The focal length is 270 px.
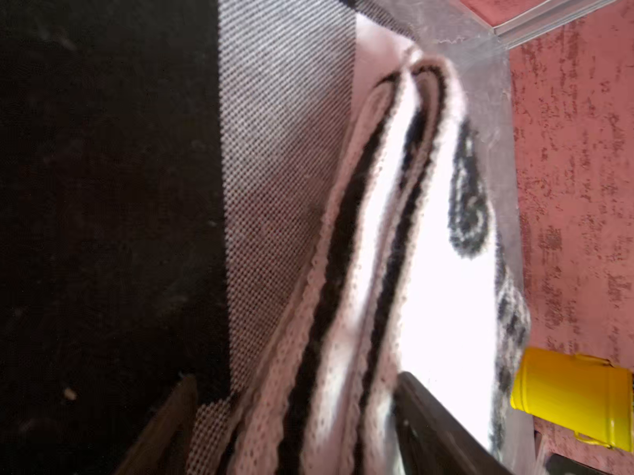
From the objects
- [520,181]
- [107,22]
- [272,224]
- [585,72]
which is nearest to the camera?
[107,22]

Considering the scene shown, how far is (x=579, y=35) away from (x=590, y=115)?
0.11m

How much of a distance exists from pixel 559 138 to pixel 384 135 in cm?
53.7

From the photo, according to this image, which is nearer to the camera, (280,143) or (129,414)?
(129,414)

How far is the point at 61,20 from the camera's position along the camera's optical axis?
64 mm

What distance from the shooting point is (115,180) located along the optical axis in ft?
0.24

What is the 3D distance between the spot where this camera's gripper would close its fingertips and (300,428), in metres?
0.01

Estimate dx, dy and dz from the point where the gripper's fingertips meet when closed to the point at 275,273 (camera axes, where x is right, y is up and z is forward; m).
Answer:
(-0.009, 0.036, 0.016)

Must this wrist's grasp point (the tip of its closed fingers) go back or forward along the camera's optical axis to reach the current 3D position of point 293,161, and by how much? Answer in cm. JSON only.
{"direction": "forward", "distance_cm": 2.2}

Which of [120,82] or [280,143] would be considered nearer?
[120,82]

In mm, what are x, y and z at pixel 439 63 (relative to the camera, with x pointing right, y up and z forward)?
(57, 77, 131)

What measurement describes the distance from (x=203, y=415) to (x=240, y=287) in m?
0.04

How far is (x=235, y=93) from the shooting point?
9.8cm

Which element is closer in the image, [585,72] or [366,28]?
[366,28]

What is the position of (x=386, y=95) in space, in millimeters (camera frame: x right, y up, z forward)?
(31, 61, 124)

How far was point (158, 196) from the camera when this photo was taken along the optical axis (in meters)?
0.08

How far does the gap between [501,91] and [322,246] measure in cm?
45.8

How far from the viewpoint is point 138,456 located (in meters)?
0.06

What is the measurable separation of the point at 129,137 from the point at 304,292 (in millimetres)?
75

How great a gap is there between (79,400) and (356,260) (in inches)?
3.55

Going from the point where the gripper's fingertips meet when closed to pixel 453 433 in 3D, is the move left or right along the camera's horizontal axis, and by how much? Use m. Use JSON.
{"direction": "right", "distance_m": 0.041}

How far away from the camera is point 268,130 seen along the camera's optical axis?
109mm

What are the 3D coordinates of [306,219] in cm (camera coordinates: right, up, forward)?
(-0.6, 0.8, 12.3)

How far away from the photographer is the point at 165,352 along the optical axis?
0.08 meters

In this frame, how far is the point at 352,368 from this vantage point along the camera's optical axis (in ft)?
0.30

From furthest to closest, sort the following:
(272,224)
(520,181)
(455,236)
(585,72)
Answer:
(520,181) > (585,72) > (455,236) > (272,224)

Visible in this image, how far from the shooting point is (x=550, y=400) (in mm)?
394
